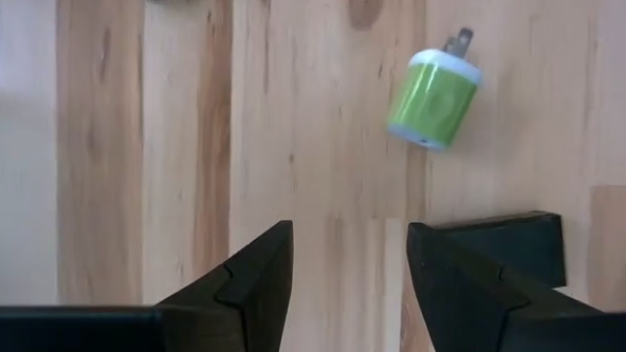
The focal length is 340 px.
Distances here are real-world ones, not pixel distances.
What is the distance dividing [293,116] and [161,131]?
0.219 feet

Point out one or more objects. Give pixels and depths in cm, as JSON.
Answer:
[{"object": "black block", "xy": [518, 244], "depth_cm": 15.4}]

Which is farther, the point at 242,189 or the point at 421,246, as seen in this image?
the point at 242,189

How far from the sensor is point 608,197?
0.552 feet

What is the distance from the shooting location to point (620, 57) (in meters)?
0.167

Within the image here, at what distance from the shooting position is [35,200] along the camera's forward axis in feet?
0.574

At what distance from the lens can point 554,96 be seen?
0.168m

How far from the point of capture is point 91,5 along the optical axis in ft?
0.566

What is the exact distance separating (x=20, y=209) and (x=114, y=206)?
0.159ft

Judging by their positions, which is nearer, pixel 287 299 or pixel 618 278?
pixel 287 299

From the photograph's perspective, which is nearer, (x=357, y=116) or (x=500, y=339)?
(x=500, y=339)

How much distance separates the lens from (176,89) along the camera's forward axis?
17.2cm

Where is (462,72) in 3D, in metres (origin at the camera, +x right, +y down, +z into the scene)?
(0.061, -0.042, 0.139)

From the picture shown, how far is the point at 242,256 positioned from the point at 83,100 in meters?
0.147

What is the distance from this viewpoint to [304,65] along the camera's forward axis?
0.560 ft

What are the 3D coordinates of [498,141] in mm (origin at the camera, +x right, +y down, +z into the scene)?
(93, -17, 169)

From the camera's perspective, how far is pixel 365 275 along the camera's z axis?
172 millimetres

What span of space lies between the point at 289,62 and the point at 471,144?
3.91 inches
